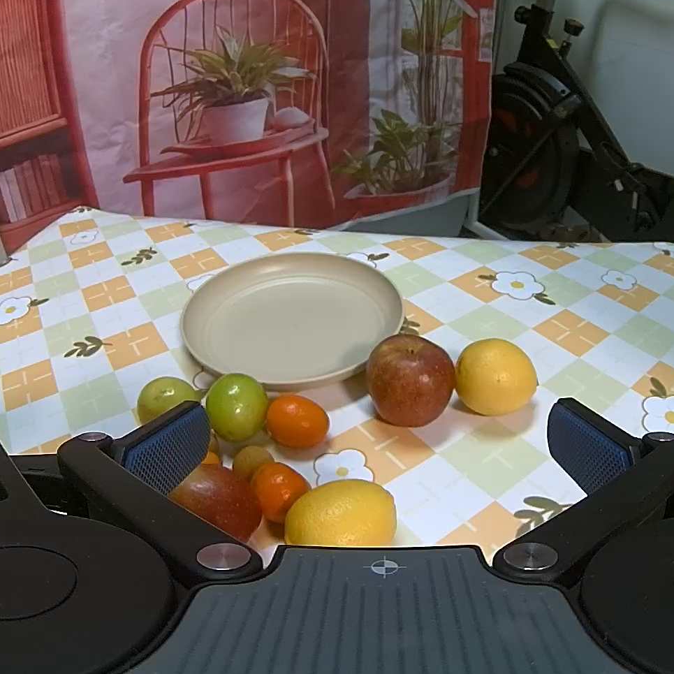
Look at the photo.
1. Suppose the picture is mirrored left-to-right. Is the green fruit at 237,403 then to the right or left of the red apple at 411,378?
right
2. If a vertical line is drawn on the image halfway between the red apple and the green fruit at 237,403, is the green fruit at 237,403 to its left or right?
left
